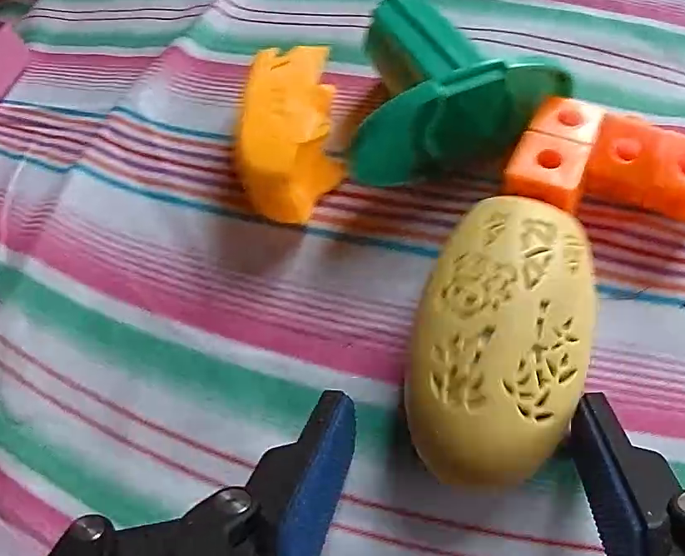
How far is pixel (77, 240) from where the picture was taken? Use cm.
17.5 centimeters

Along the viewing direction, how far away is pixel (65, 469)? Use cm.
13.6 centimeters

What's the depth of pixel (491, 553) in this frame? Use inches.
4.2 inches

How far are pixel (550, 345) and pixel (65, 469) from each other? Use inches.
5.7 inches

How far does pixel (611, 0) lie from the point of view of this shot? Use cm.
18.5 centimeters

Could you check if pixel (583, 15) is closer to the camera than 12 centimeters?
no

